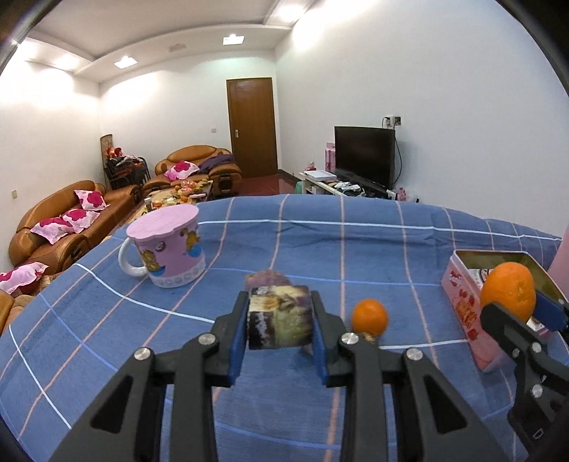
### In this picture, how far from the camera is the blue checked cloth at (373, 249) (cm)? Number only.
27.5

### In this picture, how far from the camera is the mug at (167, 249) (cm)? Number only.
23.1

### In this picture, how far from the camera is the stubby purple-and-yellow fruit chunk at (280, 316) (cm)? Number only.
9.2

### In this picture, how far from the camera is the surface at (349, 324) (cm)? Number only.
19.4

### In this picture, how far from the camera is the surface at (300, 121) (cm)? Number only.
292.7

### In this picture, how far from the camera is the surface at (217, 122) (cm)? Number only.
352.8

